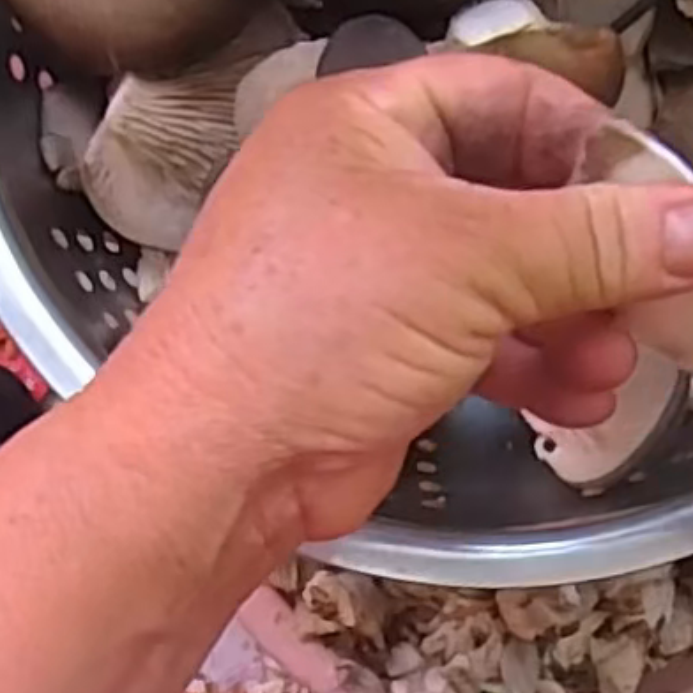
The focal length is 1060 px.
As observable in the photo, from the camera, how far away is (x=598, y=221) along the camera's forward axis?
0.658 feet

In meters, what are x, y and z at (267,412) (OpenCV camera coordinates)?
(-0.014, 0.012, 0.189)

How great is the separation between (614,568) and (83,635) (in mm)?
207

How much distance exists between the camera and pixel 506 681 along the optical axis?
51.6 centimetres

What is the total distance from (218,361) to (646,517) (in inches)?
7.80

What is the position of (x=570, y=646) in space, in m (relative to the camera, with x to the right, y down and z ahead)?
(0.116, 0.155, 0.532)

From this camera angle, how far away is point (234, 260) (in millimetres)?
194

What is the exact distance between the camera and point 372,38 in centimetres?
32.7

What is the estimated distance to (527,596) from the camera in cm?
50.9

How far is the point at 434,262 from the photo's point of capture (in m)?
0.190

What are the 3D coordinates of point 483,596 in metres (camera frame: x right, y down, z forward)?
(0.069, 0.127, 0.524)

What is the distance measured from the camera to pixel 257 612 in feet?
1.732

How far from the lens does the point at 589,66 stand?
0.341 meters

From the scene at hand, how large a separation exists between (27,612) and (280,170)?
93 millimetres

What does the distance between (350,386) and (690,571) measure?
442mm

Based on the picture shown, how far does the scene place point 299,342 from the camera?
0.188 meters
